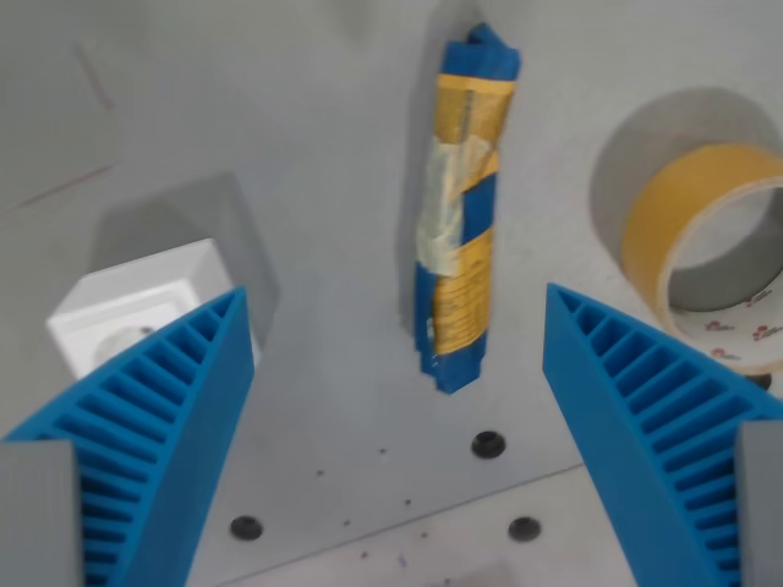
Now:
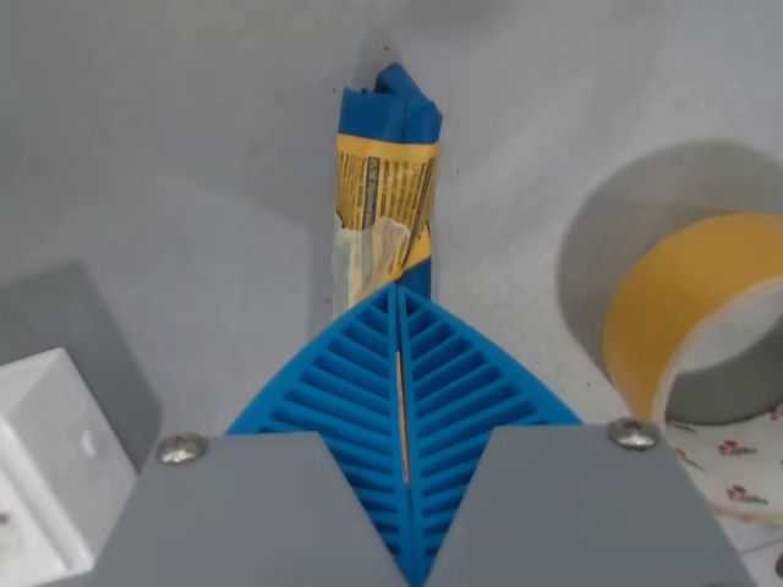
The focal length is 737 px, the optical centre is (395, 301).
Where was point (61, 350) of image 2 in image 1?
[211, 239]
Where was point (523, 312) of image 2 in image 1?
[562, 218]
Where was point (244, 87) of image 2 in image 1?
[366, 38]
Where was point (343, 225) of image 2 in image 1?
[441, 141]
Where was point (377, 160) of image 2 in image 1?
[472, 92]
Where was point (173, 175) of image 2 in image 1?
[307, 104]
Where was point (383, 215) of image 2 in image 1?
[472, 134]
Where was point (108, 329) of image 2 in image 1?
[246, 224]
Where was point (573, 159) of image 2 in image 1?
[607, 99]
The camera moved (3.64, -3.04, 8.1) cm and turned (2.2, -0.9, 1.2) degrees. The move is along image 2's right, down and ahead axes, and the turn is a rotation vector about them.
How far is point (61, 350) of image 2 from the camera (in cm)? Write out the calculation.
In image 1: (211, 239)
Lens distortion: small
Corrected for the turn = (211, 239) rotated by (-2.2, 0.9, -1.2) degrees = (223, 271)
Parallax in x = 223 - 61 = 162 px
Pixels from centre = 223 - 395 = -172 px
Depth = (focal length * move right - pixels from centre * move ahead) / parallax = (737 * 3.64 - (-172) * 8.1) / 162 = (2682.68 - (-1393.2)) / 162 = 4075.88 / 162 = 25.2 cm
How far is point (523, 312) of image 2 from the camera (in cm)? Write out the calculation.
In image 1: (562, 218)
Lens distortion: small
Corrected for the turn = (562, 218) rotated by (-2.2, 0.9, -1.2) degrees = (572, 243)
Parallax in y = 243 - 312 = -69 px
Pixels from centre = 243 - 301 = -58 px
Depth = (focal length * move down - pixels from centre * move ahead) / parallax = (737 * (-3.04) - (-58) * 8.1) / (-69) = (-2240.48 - (-469.8)) / (-69) = -1770.68 / (-69) = 25.7 cm
